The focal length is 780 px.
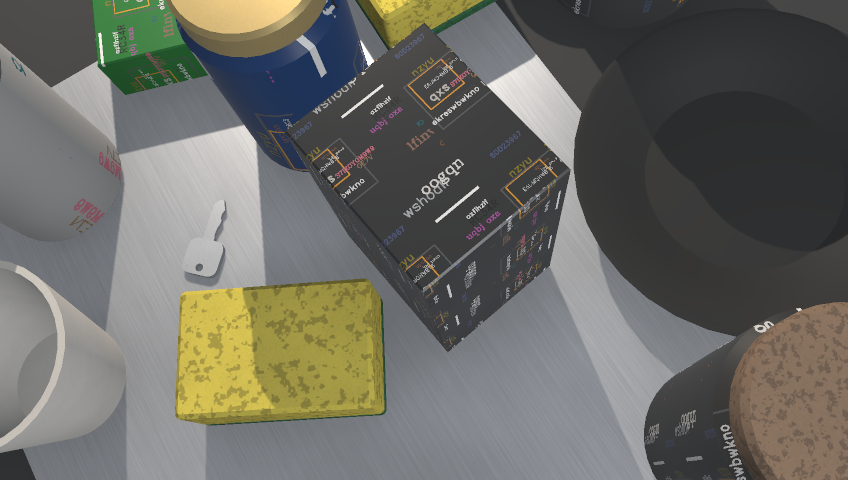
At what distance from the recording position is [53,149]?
34.6cm

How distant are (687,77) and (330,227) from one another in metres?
0.19

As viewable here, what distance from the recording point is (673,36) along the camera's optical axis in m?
0.38

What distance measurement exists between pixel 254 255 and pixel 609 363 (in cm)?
18.0

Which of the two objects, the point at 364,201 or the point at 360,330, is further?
the point at 360,330

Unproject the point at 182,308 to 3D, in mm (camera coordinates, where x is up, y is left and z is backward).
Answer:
(-30, 107, -344)

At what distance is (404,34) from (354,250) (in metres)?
0.11

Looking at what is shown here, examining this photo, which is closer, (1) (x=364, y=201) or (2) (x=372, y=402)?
(1) (x=364, y=201)

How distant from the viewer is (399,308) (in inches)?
14.77

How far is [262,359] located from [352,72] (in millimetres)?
130

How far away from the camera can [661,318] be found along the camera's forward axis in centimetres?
36.2

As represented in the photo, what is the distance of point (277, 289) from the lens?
34.3 centimetres

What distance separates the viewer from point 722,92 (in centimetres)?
38.8

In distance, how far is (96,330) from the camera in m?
0.35

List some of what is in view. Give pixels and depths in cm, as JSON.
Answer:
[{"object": "plate", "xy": [722, 166], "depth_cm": 37.7}, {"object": "box", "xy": [436, 183], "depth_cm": 26.1}]

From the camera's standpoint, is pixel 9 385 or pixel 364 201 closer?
pixel 364 201

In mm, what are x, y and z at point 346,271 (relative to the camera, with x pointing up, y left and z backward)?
(-15, 38, -383)

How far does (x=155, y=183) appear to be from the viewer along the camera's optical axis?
0.41m
